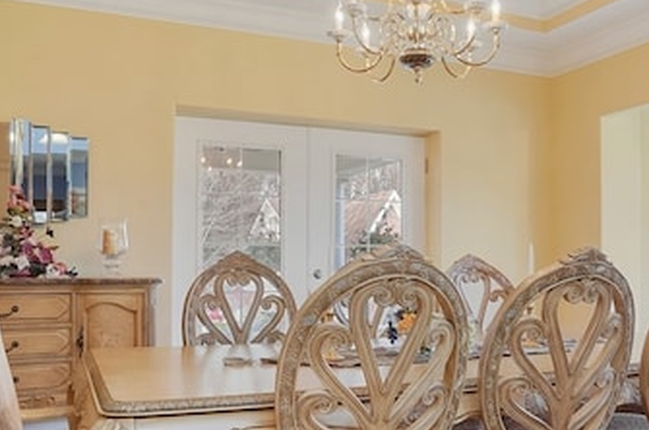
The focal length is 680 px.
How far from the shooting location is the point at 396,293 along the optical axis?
1.66 metres

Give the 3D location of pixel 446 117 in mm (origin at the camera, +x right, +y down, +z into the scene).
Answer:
(904, -713, 5029)

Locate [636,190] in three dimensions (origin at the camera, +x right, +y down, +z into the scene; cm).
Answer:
(242, -19, 515)

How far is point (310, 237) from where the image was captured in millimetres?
4724

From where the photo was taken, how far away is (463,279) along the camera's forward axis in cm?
354

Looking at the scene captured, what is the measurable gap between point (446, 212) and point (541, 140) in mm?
1085

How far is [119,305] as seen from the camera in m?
3.60

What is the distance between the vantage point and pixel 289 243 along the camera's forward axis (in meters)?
4.66

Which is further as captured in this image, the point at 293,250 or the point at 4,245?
the point at 293,250

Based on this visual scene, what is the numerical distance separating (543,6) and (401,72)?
3.53ft

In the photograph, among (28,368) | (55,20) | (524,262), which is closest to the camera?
(28,368)

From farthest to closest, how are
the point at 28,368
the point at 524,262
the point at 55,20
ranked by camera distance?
the point at 524,262 > the point at 55,20 > the point at 28,368

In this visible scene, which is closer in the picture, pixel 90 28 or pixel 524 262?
pixel 90 28

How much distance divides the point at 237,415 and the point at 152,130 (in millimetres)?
2859

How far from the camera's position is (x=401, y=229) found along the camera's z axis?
500 centimetres

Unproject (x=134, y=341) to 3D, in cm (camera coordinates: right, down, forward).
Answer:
(-100, 68, 361)

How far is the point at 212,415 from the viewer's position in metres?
1.72

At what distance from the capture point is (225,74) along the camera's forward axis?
4467 millimetres

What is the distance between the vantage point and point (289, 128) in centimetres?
478

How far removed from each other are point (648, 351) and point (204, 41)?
3.31m

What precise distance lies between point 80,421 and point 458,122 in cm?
357

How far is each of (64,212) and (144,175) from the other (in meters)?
0.51

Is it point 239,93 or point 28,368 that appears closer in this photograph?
point 28,368
